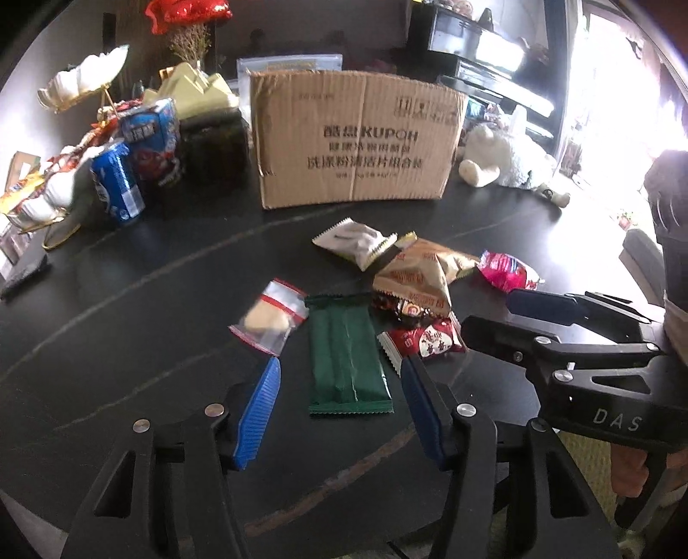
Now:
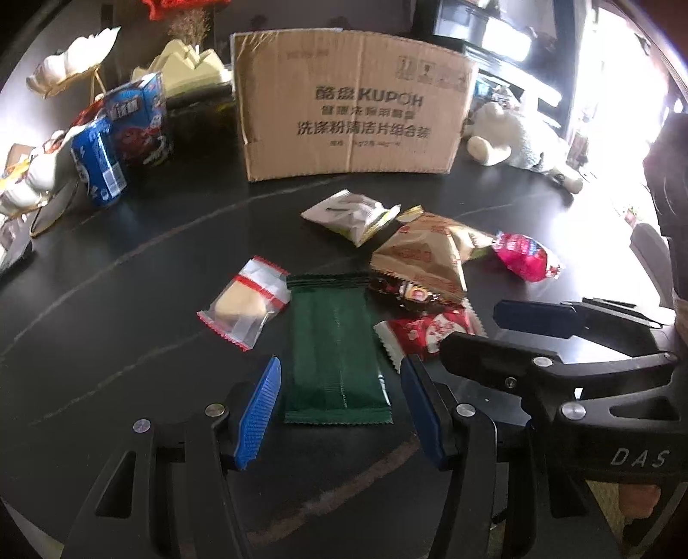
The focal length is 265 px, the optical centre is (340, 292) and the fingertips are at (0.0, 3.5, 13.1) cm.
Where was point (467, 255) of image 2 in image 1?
[453, 276]
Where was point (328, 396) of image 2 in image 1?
[342, 392]
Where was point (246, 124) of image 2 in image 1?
[262, 158]
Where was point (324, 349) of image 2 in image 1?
[338, 355]
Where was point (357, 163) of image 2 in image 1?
[359, 192]
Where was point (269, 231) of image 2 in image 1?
[285, 256]
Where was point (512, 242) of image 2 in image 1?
[495, 262]
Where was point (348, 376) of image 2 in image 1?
[358, 375]
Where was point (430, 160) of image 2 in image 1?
[424, 187]
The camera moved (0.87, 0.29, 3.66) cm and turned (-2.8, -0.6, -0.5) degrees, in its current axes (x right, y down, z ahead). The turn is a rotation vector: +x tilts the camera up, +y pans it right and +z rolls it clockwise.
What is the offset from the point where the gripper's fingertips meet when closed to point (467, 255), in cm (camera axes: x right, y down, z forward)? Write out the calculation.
Match in image 1: (453, 276)
Lens distortion: too large to triangulate
Estimated depth ≈ 16.1 cm
Right of the camera ≈ 8.4 cm
Down from the camera ≈ -2.5 cm
Offset = (right, down, depth) − fingertips = (8.4, -2.5, 16.1) − (0.0, 3.5, 13.1) = (8.4, -6.0, 3.0) cm
Between the fingers? no
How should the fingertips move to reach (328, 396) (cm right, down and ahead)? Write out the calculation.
Match in image 1: (342, 392)
Lens distortion: small
Corrected for the turn = (342, 392) rotated by (2.8, 0.6, 0.5) degrees = (344, 377)
Disparity in y = 377 − 396 = -19 px
Pixels from centre = 377 − 292 = 85 px
Depth = (focal length × move down − pixels from centre × move ahead) ÷ disparity = (265 × 0.29 − 85 × 3.66) ÷ (-19) = (76.85 − 311.1) ÷ (-19) = -234.25 ÷ (-19) = 12.3 cm
Right of the camera ≈ -0.6 cm
Down from the camera ≈ 5.1 cm
Offset = (right, down, depth) − fingertips = (-0.6, 5.1, 12.3) − (0.0, 3.5, 13.1) = (-0.6, 1.6, -0.8) cm
Between the fingers? maybe
